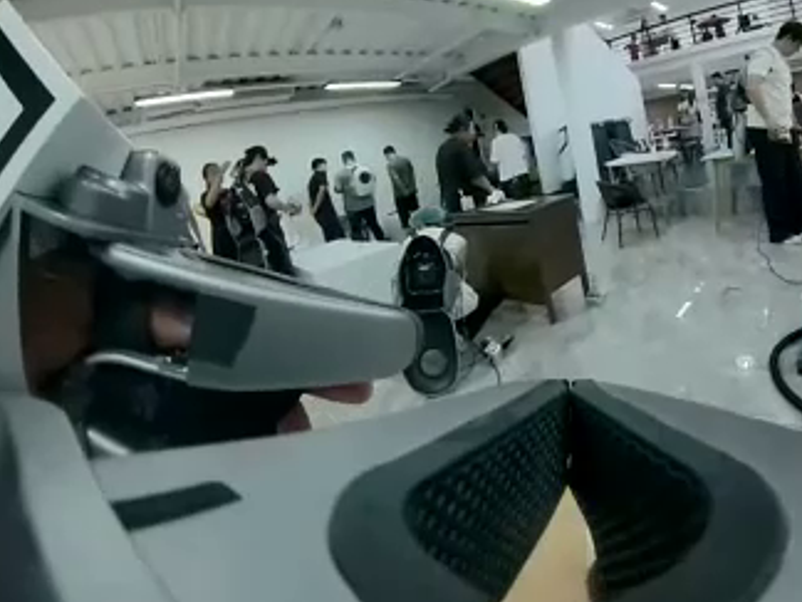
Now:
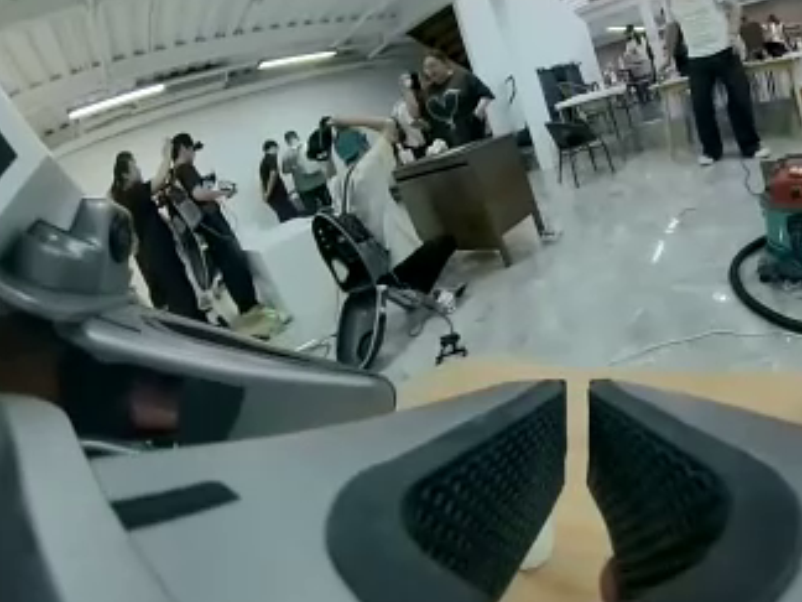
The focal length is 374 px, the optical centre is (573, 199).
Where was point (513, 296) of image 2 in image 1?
[558, 355]
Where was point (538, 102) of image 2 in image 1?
[589, 158]
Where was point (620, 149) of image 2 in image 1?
[665, 213]
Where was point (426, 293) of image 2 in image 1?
[473, 339]
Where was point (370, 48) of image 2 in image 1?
[432, 82]
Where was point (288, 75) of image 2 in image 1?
[351, 98]
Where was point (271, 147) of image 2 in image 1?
[320, 164]
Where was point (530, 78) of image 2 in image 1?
[584, 131]
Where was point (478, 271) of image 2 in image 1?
[525, 324]
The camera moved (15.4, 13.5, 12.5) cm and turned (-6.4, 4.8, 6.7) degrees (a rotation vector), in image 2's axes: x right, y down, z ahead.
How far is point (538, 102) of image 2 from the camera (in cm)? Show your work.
In image 1: (589, 158)
Lens distortion: small
With the camera's turn undone = (589, 158) rotated by (6.4, -4.8, -6.7) degrees = (550, 115)
Shift in y = 115 - 102 = 13 px
Pixels from centre = 115 - 199 = -84 px
Depth = (focal length * move down - pixels from centre * move ahead) / shift = (374 * 13.5 - (-84) * 12.5) / 13 = (5049 - (-1050)) / 13 = 6099 / 13 = 469.2 cm
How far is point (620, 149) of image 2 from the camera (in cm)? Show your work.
In image 1: (665, 213)
Lens distortion: small
With the camera's turn undone = (665, 213) rotated by (6.4, -4.8, -6.7) degrees = (631, 162)
Shift in y = 162 - 149 = 13 px
Pixels from centre = 162 - 199 = -37 px
Depth = (focal length * move down - pixels from centre * move ahead) / shift = (374 * 13.5 - (-37) * 12.5) / 13 = (5049 - (-462.5)) / 13 = 5511.5 / 13 = 424.0 cm
